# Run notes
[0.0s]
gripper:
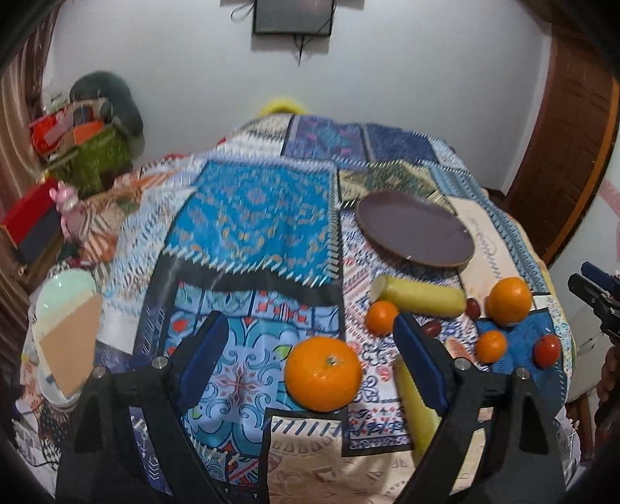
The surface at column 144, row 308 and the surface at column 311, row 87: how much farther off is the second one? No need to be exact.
90 cm
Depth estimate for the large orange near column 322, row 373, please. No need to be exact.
16 cm
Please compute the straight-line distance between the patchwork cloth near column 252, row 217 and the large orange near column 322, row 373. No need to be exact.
22 cm
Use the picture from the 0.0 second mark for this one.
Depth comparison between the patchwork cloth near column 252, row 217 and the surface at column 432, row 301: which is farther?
the patchwork cloth near column 252, row 217
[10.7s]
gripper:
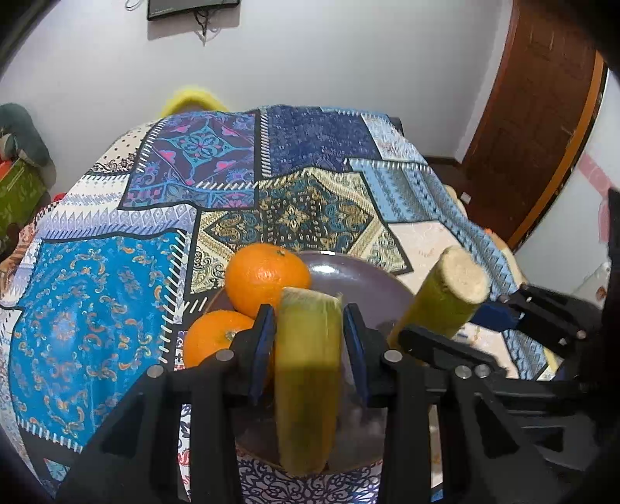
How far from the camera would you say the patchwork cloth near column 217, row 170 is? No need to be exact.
32 cm
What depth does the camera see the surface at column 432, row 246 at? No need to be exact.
27 cm
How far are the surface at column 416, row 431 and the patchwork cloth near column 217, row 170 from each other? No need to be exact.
37 cm
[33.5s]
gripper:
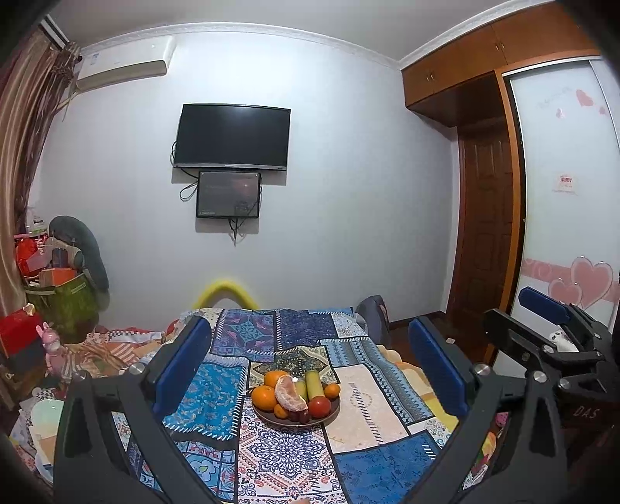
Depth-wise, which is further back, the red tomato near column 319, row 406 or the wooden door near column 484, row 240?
the wooden door
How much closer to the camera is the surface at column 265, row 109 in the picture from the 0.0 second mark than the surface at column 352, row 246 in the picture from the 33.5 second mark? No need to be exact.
59 cm
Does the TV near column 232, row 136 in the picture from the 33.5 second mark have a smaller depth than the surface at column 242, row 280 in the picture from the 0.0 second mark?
no
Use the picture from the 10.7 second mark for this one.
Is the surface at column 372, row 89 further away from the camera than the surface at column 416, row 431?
yes
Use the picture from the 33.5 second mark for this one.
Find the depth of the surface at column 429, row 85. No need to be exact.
141 cm
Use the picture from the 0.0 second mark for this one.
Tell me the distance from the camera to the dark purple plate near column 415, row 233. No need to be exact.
34 cm
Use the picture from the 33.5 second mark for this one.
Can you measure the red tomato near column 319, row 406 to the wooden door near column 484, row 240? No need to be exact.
205 cm
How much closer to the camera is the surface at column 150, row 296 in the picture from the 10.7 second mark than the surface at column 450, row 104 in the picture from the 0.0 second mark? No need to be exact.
99 cm
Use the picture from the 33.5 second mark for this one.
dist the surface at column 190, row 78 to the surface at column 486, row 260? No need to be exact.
277 cm
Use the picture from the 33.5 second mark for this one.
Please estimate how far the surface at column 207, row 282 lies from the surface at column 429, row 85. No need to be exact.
224 cm
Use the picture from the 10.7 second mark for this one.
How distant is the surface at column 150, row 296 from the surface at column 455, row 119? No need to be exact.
212 cm
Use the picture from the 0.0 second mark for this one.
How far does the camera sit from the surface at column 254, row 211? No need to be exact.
32 cm
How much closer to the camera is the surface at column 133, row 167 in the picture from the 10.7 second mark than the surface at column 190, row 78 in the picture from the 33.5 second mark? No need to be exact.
92 cm
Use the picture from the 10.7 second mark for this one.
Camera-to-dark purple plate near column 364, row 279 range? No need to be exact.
22 cm
